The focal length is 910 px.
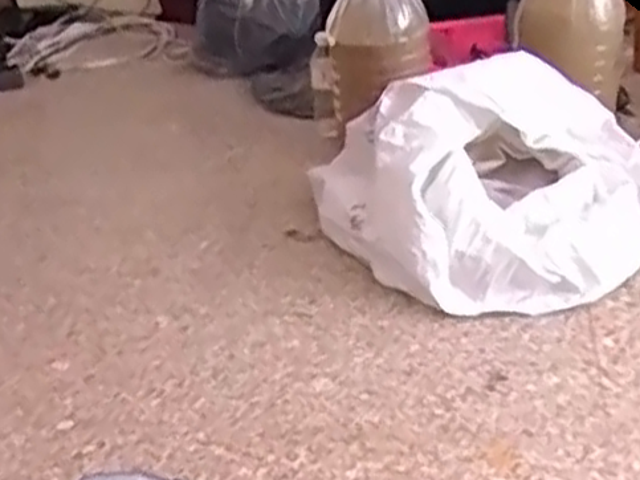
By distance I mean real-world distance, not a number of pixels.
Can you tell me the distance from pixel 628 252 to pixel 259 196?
65.1cm

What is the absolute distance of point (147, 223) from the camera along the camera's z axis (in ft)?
5.073

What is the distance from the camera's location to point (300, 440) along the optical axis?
3.810 feet

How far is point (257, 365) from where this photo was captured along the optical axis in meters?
1.284

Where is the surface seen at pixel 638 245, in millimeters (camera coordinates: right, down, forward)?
(498, 9, 1418)

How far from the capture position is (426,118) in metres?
1.459

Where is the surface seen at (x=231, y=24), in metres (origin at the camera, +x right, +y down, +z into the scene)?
(-0.195, -0.473, 2.004)

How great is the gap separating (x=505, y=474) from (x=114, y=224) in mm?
773

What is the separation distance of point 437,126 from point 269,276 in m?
0.365

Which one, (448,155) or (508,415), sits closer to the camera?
(508,415)

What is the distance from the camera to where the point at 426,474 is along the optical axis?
1.107 meters

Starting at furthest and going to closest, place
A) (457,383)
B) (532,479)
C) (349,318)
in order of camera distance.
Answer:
(349,318), (457,383), (532,479)

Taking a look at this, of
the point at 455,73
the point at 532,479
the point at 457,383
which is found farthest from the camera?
the point at 455,73

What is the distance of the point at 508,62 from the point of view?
5.049 feet

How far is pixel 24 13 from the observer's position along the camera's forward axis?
7.165 ft

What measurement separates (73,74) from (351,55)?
725 mm

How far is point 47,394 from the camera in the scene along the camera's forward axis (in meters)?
1.241

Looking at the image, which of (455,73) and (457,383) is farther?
(455,73)

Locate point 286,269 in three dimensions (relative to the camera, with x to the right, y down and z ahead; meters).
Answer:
(-0.055, 0.050, 1.519)

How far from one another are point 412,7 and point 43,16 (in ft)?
3.318

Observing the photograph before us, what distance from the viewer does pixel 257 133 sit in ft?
6.281

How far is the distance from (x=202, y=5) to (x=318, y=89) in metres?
0.456

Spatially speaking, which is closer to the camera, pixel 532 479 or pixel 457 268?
pixel 532 479
